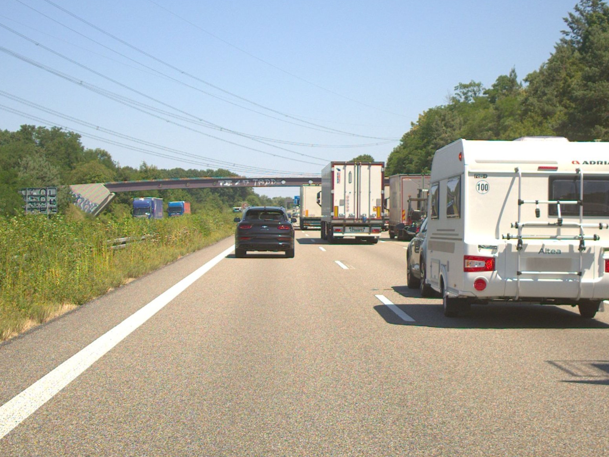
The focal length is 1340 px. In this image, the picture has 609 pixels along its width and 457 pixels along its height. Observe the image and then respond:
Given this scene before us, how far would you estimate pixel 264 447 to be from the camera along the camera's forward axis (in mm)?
8710

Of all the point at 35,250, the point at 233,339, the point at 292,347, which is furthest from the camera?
the point at 35,250

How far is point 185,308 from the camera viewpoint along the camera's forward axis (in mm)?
20746

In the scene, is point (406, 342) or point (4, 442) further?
point (406, 342)

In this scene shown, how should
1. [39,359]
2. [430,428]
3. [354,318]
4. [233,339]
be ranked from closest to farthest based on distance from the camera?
[430,428] → [39,359] → [233,339] → [354,318]

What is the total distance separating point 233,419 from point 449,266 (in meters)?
10.8

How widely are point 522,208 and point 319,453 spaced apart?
852cm

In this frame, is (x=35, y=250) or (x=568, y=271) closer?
(x=568, y=271)

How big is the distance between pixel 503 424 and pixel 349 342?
6067 mm

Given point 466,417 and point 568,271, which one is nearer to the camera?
point 466,417

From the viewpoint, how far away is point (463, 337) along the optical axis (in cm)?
1659

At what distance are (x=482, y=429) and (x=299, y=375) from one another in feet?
11.0

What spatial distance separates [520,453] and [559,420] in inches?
63.6

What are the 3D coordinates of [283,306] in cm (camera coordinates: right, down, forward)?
(-33, 125, 2160)

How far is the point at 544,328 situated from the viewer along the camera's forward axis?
17.8 metres

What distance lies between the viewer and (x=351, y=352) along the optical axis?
48.1 ft

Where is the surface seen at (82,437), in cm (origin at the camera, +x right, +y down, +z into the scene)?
(-150, 140, 906)

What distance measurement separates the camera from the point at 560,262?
642 inches

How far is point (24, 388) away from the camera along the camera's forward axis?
11.5 m

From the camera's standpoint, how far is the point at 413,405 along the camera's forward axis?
10.6m

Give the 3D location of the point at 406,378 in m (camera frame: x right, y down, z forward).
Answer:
(0.94, 1.38, 12.40)

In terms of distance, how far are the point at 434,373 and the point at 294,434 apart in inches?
150

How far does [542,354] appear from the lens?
14.6 metres
